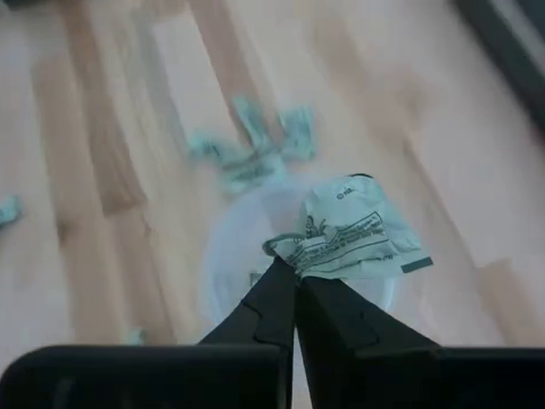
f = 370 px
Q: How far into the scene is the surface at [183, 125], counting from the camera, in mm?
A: 326
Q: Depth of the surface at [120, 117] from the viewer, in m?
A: 0.334
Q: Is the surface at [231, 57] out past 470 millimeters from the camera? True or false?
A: false
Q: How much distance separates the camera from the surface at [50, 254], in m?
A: 0.301
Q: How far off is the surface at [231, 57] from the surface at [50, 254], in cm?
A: 23.7
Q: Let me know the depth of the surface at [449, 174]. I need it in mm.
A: 294
